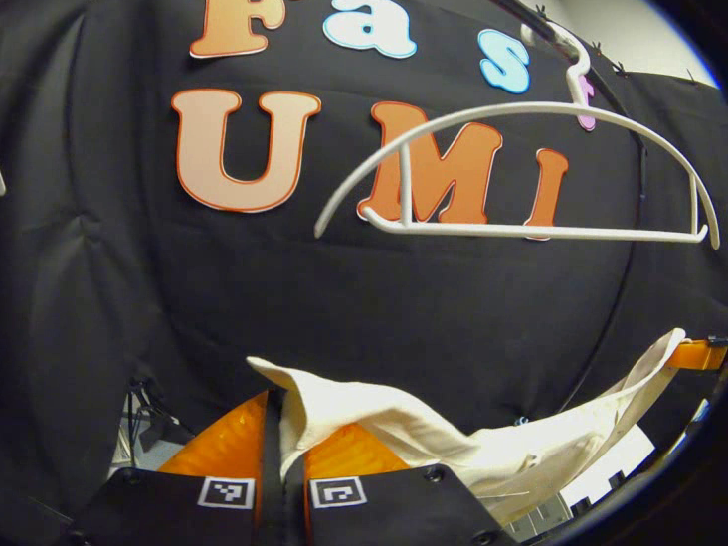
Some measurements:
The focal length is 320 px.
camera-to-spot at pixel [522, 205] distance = 79.3 cm
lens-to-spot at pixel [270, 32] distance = 48.7 cm
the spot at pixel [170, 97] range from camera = 49.1 cm
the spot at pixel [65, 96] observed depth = 35.5 cm
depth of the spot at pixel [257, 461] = 8.2 cm
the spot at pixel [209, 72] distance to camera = 48.9 cm
